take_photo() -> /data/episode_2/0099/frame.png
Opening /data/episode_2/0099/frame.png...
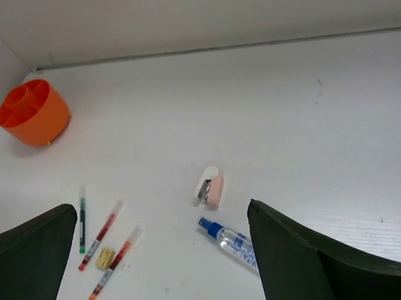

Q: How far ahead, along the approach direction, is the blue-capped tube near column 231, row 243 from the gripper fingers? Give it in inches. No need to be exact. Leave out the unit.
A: 5
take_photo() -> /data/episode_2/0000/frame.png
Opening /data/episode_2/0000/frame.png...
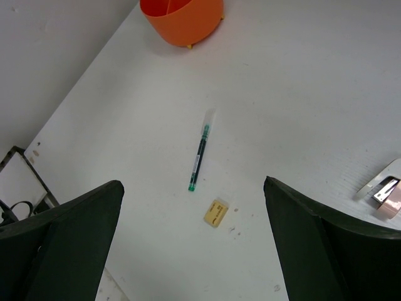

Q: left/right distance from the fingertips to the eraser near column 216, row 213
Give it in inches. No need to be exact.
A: right: 1
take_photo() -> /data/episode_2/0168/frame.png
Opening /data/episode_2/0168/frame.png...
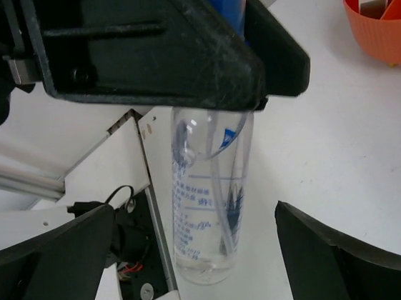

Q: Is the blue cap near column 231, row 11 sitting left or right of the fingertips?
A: right
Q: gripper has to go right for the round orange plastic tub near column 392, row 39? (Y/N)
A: Y.
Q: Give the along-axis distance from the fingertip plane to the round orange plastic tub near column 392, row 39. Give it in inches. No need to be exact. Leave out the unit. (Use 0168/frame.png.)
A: 8
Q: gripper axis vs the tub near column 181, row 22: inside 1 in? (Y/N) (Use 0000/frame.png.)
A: N.
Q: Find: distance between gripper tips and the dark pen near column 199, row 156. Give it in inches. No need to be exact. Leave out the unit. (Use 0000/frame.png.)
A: 10
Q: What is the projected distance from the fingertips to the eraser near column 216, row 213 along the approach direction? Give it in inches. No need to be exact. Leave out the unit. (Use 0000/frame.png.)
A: 3
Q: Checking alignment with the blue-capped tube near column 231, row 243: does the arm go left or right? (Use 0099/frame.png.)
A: right
